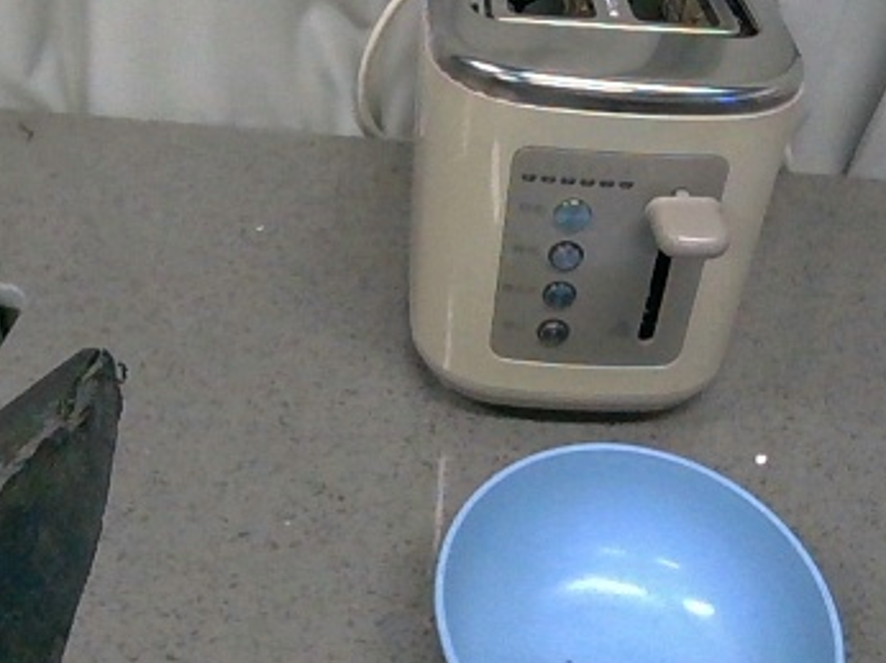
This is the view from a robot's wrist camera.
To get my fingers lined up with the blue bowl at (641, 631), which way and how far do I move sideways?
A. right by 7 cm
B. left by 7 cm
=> A
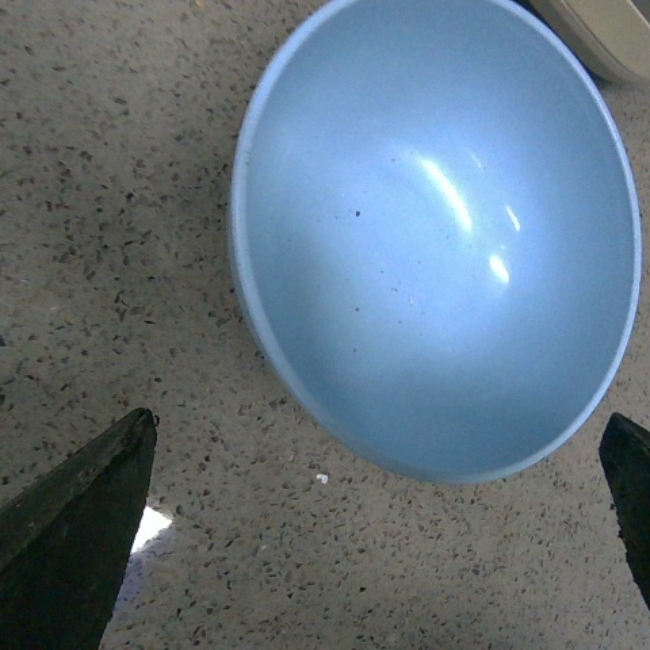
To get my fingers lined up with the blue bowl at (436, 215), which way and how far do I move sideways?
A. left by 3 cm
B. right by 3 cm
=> B
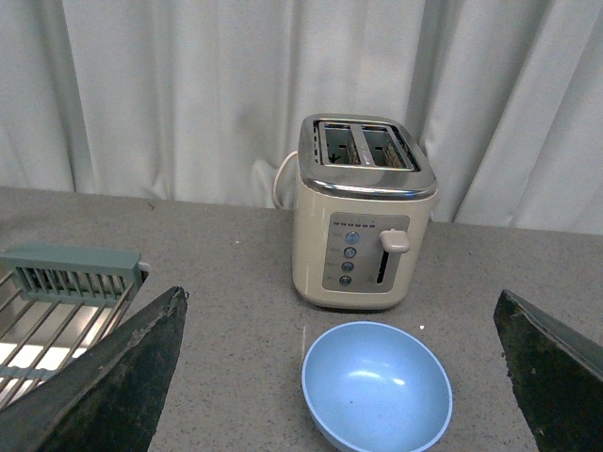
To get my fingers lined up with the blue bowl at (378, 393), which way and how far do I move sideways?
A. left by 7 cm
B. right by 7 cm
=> B
